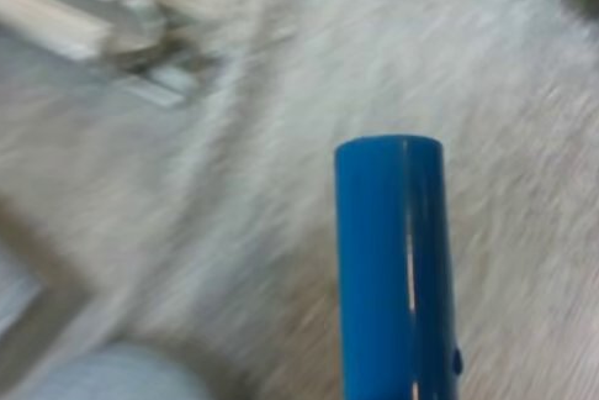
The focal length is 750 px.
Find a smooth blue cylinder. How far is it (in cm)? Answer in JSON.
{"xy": [401, 354], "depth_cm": 9.9}
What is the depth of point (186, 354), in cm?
18.4
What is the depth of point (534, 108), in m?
0.19
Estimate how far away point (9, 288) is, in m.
0.17
